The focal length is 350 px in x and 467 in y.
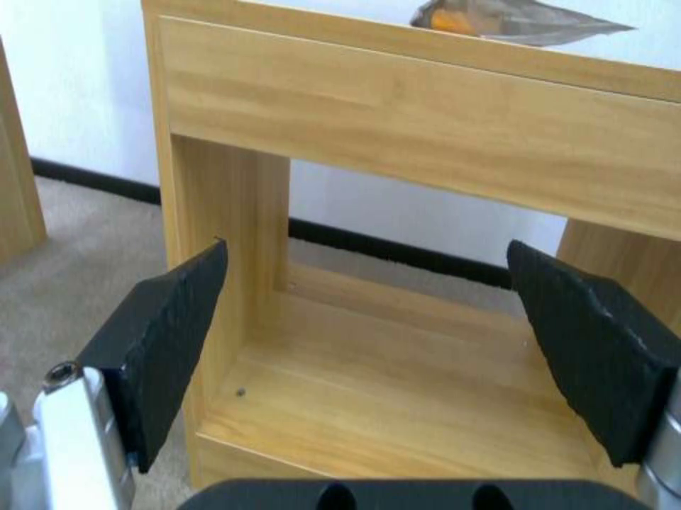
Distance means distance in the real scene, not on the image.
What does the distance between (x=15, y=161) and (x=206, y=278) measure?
1.110m

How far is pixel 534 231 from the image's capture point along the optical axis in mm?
942

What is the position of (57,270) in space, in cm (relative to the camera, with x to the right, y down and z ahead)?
(-72.1, 2.7, 86.4)

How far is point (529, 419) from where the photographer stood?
595 mm

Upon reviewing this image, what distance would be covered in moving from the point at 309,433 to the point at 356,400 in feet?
0.304

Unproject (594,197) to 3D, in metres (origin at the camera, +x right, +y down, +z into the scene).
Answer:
(0.172, -0.030, 0.237)

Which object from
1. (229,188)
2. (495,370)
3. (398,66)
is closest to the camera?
(398,66)

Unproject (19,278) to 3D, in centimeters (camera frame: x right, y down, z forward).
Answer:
(-78.0, 3.9, 82.5)

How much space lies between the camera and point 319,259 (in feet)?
3.336

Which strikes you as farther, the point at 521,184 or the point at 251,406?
the point at 251,406

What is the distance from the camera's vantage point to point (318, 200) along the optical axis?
3.402 feet

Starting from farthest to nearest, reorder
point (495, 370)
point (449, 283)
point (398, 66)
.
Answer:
1. point (449, 283)
2. point (495, 370)
3. point (398, 66)

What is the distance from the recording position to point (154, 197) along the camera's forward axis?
3.741 feet

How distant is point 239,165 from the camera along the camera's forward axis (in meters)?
0.511

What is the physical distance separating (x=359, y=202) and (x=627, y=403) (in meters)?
0.946

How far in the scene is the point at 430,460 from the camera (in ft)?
1.720

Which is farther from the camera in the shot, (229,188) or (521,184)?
(229,188)

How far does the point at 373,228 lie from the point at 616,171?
0.810 metres

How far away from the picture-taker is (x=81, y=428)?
2.43 inches

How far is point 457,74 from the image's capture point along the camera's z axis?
0.234 meters

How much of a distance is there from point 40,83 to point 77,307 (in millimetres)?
669

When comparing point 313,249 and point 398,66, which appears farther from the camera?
point 313,249

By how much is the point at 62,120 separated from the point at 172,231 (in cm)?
107.7
